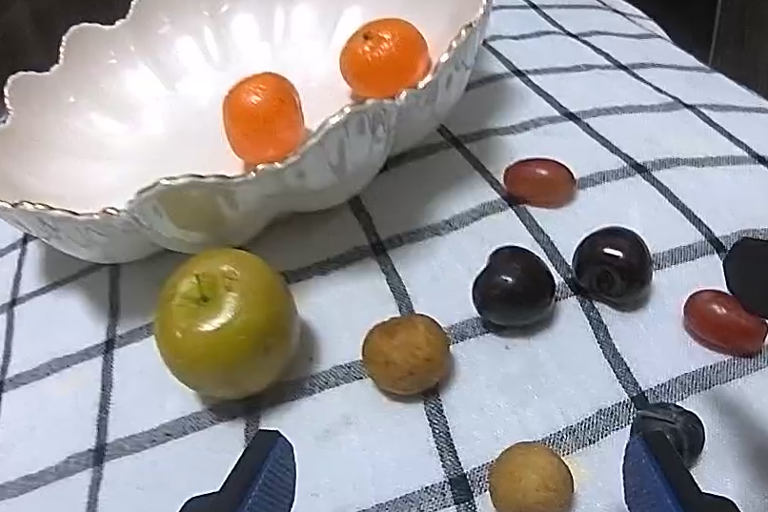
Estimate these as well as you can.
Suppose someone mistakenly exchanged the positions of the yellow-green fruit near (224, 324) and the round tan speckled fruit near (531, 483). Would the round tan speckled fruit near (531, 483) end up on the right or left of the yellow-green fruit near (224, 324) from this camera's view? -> left
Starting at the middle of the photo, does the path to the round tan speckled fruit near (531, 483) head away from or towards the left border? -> away from
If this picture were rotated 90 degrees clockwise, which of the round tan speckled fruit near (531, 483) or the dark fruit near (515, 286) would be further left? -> the round tan speckled fruit
